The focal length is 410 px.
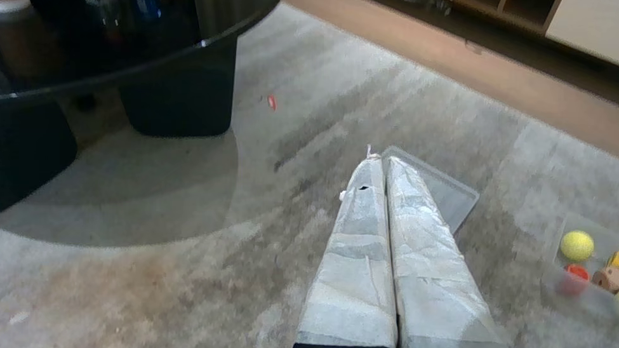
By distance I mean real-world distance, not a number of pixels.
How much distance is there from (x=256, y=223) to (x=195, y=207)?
0.15m

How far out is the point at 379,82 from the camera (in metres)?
1.36

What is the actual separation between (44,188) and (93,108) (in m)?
0.29

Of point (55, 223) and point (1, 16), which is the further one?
point (55, 223)

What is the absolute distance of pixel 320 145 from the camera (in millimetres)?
1125

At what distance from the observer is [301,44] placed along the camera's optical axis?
4.938 feet

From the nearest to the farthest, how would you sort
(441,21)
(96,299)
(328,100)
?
(96,299)
(328,100)
(441,21)

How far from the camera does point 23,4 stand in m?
0.65

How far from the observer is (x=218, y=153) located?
1084 millimetres

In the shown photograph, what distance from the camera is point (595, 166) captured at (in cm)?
112.2

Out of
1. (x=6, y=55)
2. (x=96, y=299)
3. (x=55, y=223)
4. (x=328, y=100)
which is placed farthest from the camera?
(x=328, y=100)

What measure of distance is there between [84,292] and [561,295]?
964 millimetres

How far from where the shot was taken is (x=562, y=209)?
99.6 cm

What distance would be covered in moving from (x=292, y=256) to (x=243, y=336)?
19.3cm

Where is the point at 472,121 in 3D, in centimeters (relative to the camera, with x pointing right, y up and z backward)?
(50.3, 16.1, -123.6)

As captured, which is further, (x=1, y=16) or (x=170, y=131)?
(x=170, y=131)

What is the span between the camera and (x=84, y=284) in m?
0.81

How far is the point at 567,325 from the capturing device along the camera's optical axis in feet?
2.54

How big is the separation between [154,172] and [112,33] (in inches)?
18.23

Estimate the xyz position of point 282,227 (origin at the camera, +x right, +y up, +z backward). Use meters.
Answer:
(-0.059, -0.122, -0.923)

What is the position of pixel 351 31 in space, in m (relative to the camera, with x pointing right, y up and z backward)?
(0.164, 0.550, -1.606)

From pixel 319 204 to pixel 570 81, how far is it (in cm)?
113.1

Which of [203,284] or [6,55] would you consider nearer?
[6,55]
